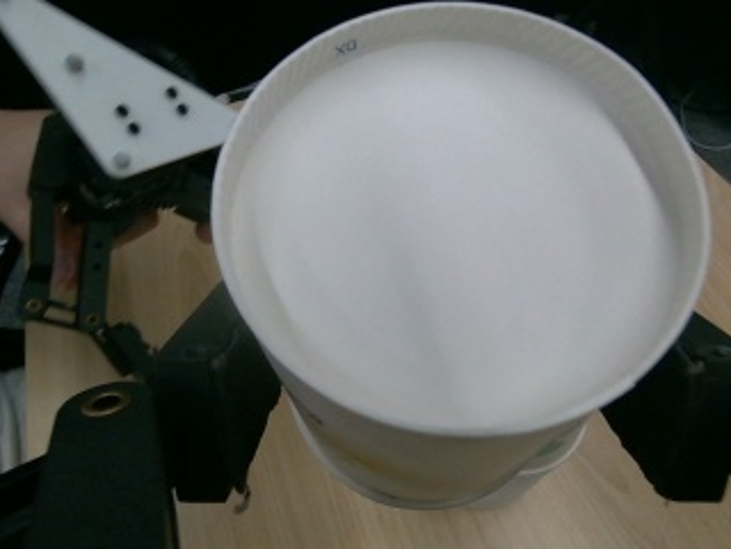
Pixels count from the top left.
**checking depth order, point <716, 76> or point <400, 367> nearer the camera?**
Point <400, 367>.

**How far from point <282, 520> is point <357, 339>?**
10.8 in.

**Find the depth of point <359, 147>.**
3.2 in.

**What's the camera depth reading for point <357, 339>?**
2.8 in.

**Which has the larger distance to the camera, point <464, 133> or point <282, 520>?**
Point <282, 520>.

**How far back from the lens is point <684, 479>?**
2.9 in.

**In the actual world, point <359, 147> is how far from point <464, 133>?**
0.7 in.

